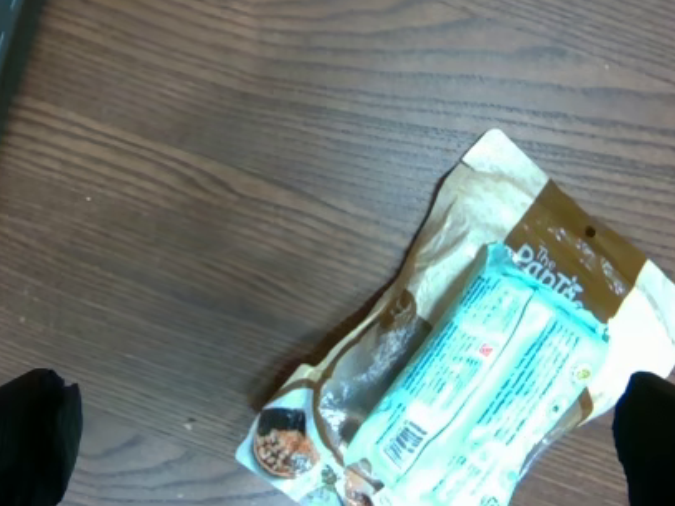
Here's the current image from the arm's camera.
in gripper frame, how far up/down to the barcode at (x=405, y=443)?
13.9cm down
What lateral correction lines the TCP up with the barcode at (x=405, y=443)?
3.7cm right
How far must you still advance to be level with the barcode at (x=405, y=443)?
11.0cm
